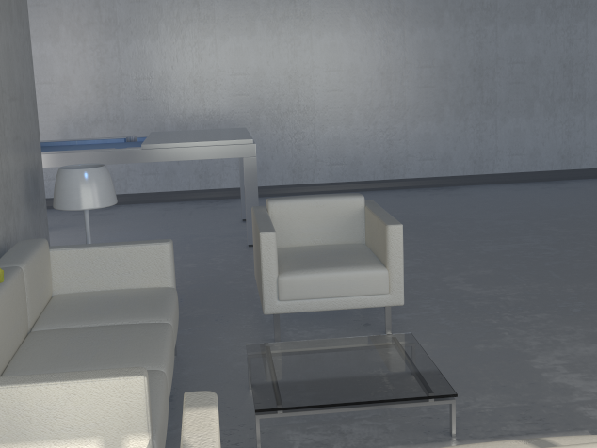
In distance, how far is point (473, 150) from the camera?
30.0ft

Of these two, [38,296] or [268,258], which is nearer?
[38,296]

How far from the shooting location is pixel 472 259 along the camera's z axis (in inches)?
235

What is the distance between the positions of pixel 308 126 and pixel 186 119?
1.29m

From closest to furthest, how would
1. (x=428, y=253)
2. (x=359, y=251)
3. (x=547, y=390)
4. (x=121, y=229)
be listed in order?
(x=547, y=390)
(x=359, y=251)
(x=428, y=253)
(x=121, y=229)

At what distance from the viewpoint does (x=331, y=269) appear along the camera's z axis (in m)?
4.35

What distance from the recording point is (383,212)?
469cm

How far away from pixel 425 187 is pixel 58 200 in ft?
17.7

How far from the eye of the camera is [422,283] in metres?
5.40

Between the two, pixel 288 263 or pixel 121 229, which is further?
pixel 121 229

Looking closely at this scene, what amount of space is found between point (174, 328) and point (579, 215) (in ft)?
15.7

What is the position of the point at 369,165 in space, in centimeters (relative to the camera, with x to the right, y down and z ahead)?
(77, -64, 905)

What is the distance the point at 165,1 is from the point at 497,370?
592 cm

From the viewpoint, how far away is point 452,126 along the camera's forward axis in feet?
29.8

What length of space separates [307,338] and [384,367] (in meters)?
1.01

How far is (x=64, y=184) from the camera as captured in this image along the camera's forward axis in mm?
4455

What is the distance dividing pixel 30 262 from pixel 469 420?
6.49 ft

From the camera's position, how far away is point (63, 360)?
3153mm

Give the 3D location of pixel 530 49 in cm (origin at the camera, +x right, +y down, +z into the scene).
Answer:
(250, -188, 900)

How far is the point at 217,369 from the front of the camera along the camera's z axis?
13.3 ft

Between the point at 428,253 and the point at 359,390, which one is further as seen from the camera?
the point at 428,253

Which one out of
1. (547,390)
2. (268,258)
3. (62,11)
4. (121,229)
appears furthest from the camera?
(62,11)

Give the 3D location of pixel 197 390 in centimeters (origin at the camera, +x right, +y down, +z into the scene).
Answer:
(-46, 75, 380)
